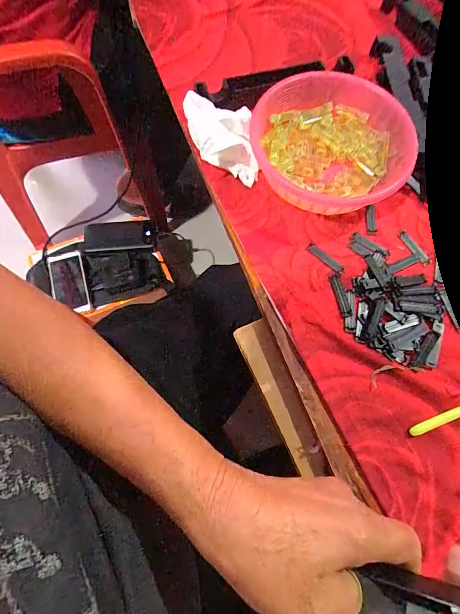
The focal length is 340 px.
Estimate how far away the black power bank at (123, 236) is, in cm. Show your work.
Edge pixels: (83, 238), (154, 234)
Physical size: about 15.7 cm
Size in the image = sqrt((154 - 83)^2 + (238 - 234)^2) = 71 px
Distance from the camera = focal length * physical size / size in the image = 340 * 15.7 / 71 = 75.2 cm
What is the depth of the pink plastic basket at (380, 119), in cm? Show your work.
Edge pixels: (250, 142), (418, 142)
Physical size: about 18.7 cm
Size in the image = 418 - 250 = 168 px
Distance from the camera = focal length * physical size / size in the image = 340 * 18.7 / 168 = 37.8 cm
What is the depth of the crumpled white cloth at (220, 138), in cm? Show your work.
Edge pixels: (188, 91), (250, 187)
Physical size: about 12.2 cm
Size in the image = sqrt((250 - 188)^2 + (187 - 91)^2) = 114 px
Distance from the camera = focal length * physical size / size in the image = 340 * 12.2 / 114 = 36.4 cm
